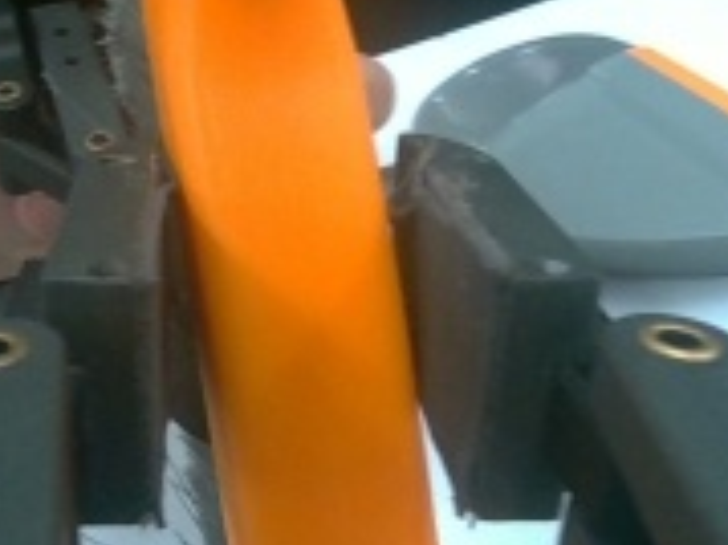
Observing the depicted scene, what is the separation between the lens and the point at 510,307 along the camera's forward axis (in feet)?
0.256

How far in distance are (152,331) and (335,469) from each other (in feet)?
0.087

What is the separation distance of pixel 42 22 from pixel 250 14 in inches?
3.70

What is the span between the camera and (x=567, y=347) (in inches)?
3.15

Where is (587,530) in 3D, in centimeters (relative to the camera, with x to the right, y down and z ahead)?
(1.8, 2.1, 7.7)

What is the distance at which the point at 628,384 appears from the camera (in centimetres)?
7.1

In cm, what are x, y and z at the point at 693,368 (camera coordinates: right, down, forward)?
(2.5, 0.7, 7.4)

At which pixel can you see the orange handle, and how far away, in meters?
(294, 237), 0.088 meters

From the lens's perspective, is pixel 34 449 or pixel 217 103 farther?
pixel 217 103

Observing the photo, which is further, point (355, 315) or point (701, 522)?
point (355, 315)

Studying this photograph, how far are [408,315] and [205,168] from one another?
0.089 feet

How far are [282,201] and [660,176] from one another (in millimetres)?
325

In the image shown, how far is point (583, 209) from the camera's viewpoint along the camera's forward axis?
1.245 feet

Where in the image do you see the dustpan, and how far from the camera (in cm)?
(660, 156), 39.5 cm

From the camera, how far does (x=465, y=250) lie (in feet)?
0.275

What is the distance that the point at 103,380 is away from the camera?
0.244 feet

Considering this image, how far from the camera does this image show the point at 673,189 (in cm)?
37.7

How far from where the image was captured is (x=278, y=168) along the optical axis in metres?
0.086
